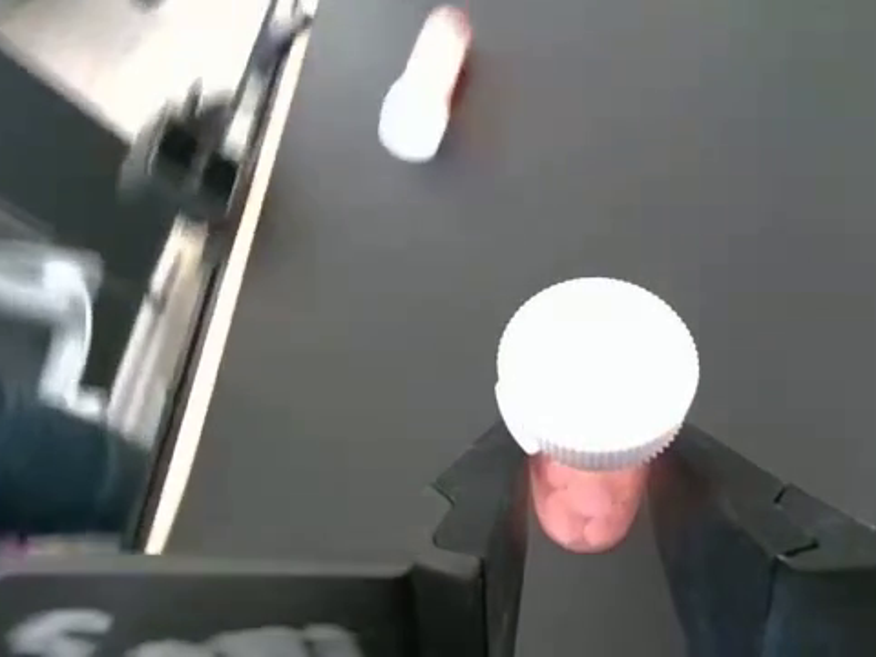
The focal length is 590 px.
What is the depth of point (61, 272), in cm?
119.7
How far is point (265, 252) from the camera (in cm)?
28.4
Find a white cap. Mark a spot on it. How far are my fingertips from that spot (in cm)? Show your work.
Where the fingertips would meet: pixel (583, 431), depth: about 10.9 cm
White cap: pixel (599, 354), depth: about 8.6 cm
Ahead = object depth - fingertip depth = 8.6 - 10.9 = -2.3 cm
Right of the fingertips: about 0.0 cm
Down from the fingertips: about -1.5 cm
Distance = sqrt(ahead^2 + right^2 + down^2) = sqrt((-2.3)^2 + 0.0^2 + (-1.5)^2) = 2.7 cm
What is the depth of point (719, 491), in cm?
7.1
